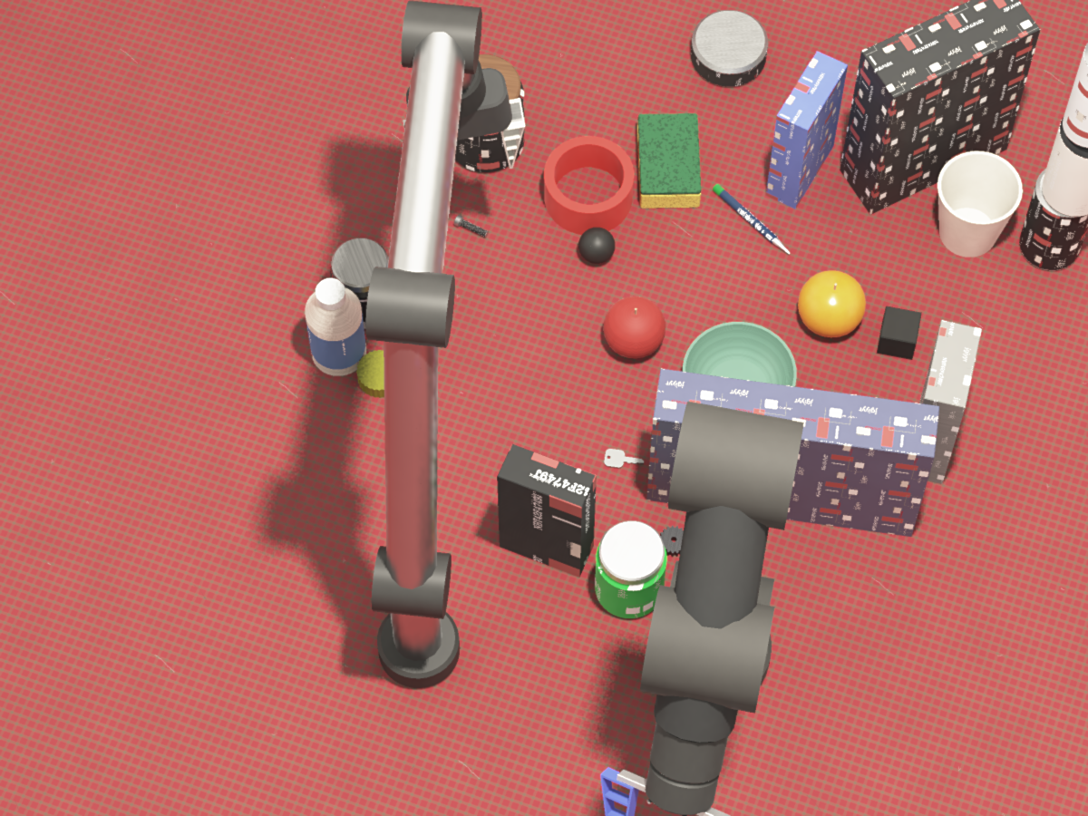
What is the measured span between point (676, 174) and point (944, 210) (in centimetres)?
29.2

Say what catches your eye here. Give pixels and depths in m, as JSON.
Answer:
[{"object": "cube", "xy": [898, 333], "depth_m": 2.953}, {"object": "gear", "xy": [669, 539], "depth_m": 2.880}]

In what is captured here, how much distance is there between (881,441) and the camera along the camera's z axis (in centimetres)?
272.7

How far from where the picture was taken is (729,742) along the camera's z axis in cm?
279.3

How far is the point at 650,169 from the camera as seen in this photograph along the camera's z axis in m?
3.047

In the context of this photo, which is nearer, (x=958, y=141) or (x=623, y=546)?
(x=623, y=546)

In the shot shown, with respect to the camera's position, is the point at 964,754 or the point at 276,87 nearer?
the point at 964,754

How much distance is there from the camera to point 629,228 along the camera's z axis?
3054 mm

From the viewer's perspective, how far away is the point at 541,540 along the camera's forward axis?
2.827 meters

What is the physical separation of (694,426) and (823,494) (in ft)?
1.904

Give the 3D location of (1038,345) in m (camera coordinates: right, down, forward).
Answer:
(0.526, -0.066, 2.990)

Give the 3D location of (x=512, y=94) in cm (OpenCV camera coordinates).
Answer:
(-3.3, -33.4, 299.2)

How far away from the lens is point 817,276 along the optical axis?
9.726ft

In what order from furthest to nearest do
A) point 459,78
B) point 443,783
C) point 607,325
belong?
point 607,325
point 443,783
point 459,78

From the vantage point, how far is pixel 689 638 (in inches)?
90.62

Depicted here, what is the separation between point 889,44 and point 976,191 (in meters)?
0.239

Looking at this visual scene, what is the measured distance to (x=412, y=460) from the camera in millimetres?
2509

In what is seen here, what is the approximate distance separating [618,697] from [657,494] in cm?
22.0
